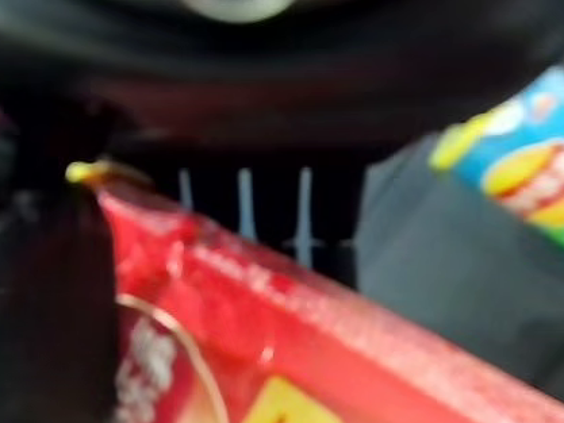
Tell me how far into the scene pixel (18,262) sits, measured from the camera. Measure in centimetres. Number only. 5.4
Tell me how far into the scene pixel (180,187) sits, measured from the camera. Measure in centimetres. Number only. 10.6
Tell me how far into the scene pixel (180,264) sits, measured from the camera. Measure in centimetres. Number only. 8.2
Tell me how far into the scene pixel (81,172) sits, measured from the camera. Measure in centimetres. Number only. 8.6
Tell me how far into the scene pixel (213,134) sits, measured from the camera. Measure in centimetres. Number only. 6.6
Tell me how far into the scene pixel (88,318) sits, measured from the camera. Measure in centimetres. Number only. 6.9
